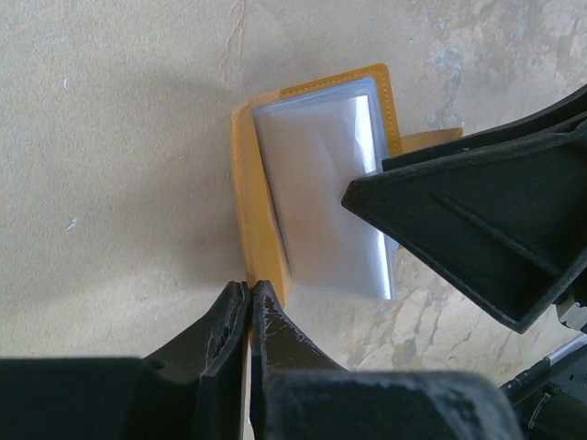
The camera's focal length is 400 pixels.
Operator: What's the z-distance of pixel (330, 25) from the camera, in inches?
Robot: Depth: 8.4 inches.
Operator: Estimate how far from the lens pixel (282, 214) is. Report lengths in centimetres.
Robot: I'd estimate 18.7 centimetres.
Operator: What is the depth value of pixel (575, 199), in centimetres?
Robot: The camera is 12.7 centimetres from pixel (575, 199).
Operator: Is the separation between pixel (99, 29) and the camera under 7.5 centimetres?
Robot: No
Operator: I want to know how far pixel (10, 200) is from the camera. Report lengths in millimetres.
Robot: Pixel (10, 200) sits about 153 millimetres away.
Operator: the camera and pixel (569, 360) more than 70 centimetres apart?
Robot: No
